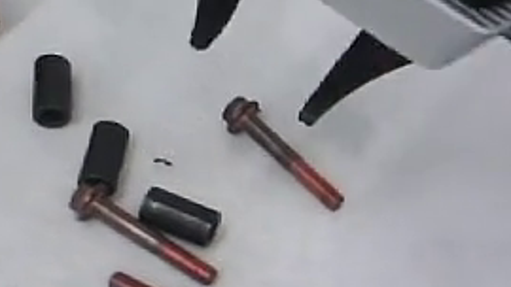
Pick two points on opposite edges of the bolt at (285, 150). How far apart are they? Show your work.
True size ~ 7.0 cm
Edges: (228, 106), (342, 194)
Size in the image = sqrt((342 - 228)**2 + (194 - 106)**2) = 144 px
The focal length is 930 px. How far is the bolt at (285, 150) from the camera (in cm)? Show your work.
Distance = focal length * true size / size in the image = 930 * 7.0 / 144 = 45.2 cm
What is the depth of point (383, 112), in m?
0.477
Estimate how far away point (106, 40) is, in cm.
48.0
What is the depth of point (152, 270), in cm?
41.0
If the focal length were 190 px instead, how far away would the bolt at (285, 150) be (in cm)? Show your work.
Distance = focal length * true size / size in the image = 190 * 7.0 / 144 = 9.2 cm
